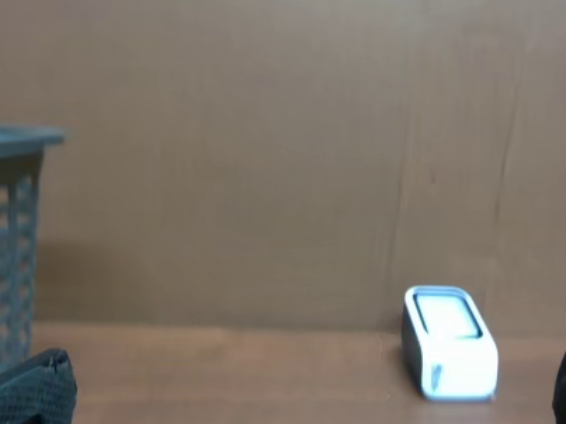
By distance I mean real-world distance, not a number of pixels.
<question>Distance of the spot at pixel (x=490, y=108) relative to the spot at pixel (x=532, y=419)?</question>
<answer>38.3 cm</answer>
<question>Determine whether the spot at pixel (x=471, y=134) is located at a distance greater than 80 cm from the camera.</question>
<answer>no</answer>
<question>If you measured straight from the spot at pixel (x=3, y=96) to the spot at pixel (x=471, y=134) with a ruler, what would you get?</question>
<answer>62.4 cm</answer>
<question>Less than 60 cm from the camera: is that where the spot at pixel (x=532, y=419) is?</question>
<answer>yes</answer>
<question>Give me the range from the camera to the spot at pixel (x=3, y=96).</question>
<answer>61.7 cm</answer>
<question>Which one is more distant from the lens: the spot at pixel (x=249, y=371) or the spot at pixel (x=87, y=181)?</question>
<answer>the spot at pixel (x=87, y=181)</answer>
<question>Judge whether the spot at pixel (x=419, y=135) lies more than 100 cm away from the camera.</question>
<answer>no</answer>
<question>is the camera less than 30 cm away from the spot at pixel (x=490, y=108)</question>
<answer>no</answer>
